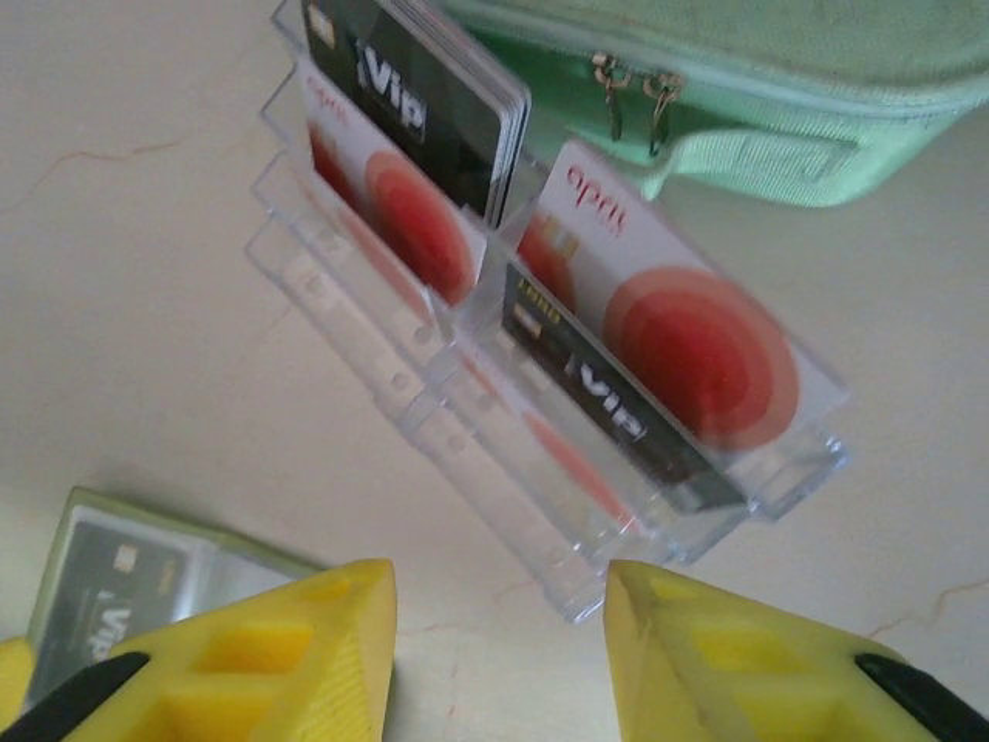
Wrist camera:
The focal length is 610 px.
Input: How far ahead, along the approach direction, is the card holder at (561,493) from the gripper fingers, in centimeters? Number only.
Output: 13
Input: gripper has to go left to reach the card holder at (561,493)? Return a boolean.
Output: False
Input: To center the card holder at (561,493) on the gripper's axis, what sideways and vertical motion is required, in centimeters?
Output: right by 3, down by 8
